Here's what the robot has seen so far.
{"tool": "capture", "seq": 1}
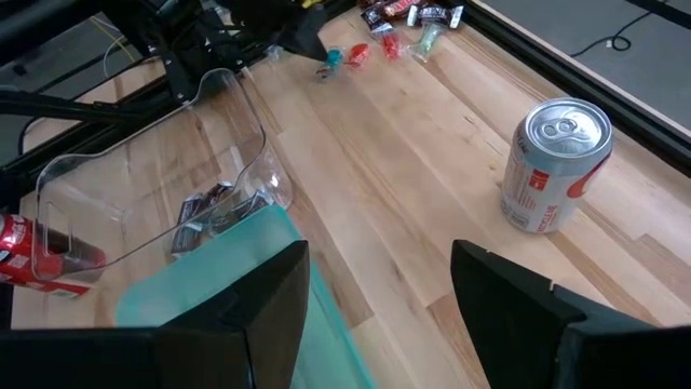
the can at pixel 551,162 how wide 67 mm.
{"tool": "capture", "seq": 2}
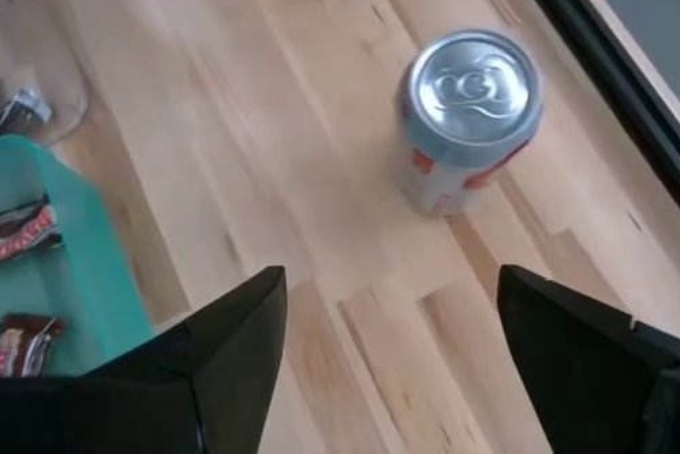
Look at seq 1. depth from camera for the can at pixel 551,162 244 mm.
